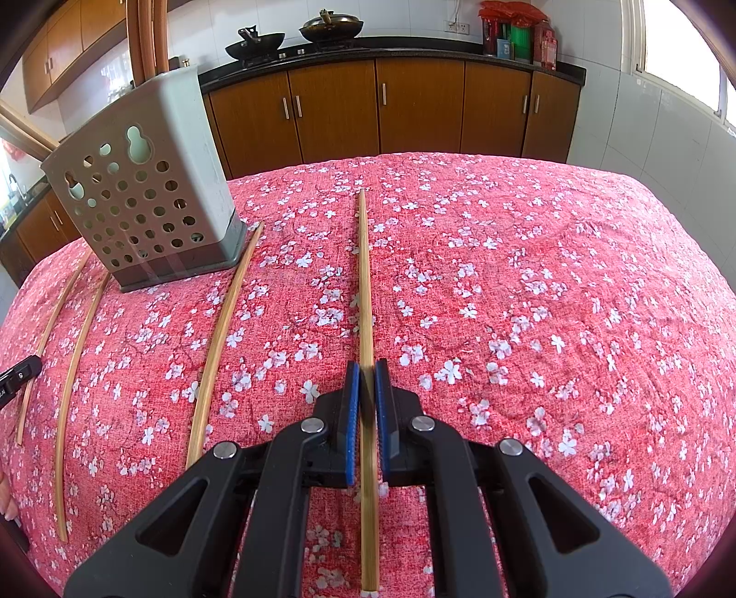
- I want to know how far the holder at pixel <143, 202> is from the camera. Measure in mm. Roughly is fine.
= 132
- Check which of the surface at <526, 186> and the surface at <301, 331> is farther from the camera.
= surface at <526, 186>
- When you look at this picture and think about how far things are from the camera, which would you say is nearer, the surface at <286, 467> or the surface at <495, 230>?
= surface at <286, 467>
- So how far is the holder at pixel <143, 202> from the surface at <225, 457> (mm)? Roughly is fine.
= 164
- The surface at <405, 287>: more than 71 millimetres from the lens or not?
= Yes
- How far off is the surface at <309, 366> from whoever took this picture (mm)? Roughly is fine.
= 133
